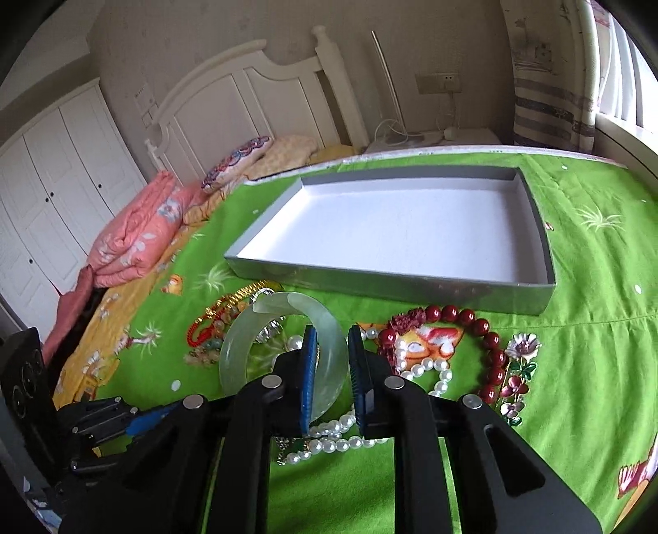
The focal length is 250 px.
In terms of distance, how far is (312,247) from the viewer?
0.260m

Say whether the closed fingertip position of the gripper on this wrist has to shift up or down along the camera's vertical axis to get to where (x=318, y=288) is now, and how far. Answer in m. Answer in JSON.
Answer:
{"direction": "up", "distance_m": 0.023}

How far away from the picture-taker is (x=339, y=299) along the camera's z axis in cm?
20.0

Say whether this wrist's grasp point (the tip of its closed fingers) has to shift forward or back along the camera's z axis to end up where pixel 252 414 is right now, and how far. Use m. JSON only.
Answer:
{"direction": "back", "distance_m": 0.070}

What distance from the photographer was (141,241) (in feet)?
2.724

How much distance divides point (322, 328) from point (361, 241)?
0.435 feet

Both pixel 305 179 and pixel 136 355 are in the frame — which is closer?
pixel 136 355

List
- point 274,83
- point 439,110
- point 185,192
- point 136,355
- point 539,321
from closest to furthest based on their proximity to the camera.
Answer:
point 539,321
point 136,355
point 439,110
point 274,83
point 185,192

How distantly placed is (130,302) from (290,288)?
0.901 metres

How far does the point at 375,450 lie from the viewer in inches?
4.38

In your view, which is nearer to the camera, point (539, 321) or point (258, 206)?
point (539, 321)

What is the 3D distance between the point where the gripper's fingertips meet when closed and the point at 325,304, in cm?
7.2

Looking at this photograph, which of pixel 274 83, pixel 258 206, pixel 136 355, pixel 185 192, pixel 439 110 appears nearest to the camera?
pixel 136 355

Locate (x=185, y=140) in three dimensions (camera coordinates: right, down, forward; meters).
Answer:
(-0.912, -0.824, 1.240)

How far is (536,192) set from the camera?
0.682 ft

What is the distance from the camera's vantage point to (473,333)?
0.458 feet

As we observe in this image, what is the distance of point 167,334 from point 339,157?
846 millimetres

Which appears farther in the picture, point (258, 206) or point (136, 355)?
point (258, 206)

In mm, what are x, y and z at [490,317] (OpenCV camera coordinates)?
(106, 30, 143)

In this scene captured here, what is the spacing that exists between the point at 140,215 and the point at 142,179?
4.415 feet

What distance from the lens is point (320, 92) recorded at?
33.87 inches

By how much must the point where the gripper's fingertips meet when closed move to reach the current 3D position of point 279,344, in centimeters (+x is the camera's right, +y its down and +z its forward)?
(-4.1, 2.0, 5.7)

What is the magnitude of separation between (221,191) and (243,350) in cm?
93.8

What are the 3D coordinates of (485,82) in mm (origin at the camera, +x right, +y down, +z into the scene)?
(584, -715, 616)

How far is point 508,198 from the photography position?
0.211 m

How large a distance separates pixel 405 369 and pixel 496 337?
0.195 ft

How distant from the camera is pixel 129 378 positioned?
0.212m
